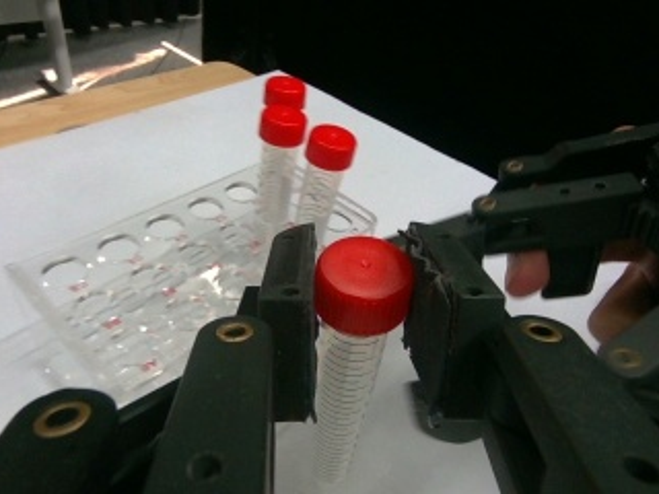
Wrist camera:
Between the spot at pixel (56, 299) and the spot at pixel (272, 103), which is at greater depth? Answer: spot at pixel (272, 103)
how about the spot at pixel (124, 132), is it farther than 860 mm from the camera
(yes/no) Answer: No
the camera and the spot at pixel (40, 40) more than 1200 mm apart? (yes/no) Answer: Yes
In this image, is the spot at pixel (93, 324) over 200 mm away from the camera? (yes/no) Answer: No
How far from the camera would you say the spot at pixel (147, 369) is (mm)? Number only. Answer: 157
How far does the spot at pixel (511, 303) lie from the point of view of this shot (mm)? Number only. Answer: 320
